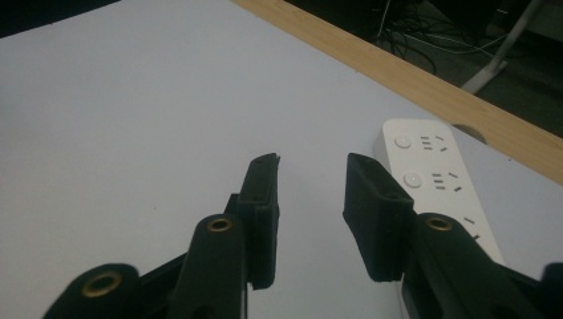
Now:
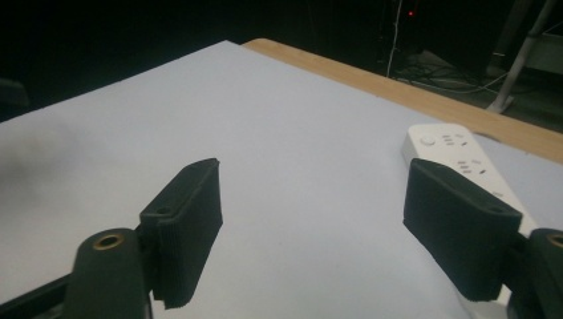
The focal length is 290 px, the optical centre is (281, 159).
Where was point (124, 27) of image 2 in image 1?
out of view
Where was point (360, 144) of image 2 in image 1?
[327, 134]
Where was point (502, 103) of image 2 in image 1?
[495, 68]
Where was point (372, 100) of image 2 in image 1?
[350, 75]
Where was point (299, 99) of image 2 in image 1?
[265, 67]
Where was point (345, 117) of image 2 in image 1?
[316, 96]
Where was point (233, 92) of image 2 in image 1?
[188, 51]
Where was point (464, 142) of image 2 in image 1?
[443, 148]
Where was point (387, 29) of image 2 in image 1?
out of view
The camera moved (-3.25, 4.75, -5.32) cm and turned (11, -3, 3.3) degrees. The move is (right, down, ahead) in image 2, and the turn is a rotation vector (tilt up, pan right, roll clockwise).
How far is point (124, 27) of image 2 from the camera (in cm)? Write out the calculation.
In image 1: out of view, so can't triangulate
Depth: about 71.6 cm
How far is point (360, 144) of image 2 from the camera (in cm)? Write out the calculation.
In image 1: (327, 134)
Lens distortion: small
With the camera's turn undone = (327, 134) rotated by (-11, 3, -3.3) degrees = (343, 187)
Parallax in y = 187 - 144 = 43 px
Pixels from centre = 187 - 159 = 28 px
Depth = (focal length * move down - pixels from centre * move ahead) / parallax = (290 * 4.75 - 28 * (-5.32)) / 43 = (1377.5 - (-148.96)) / 43 = 1526.46 / 43 = 35.5 cm
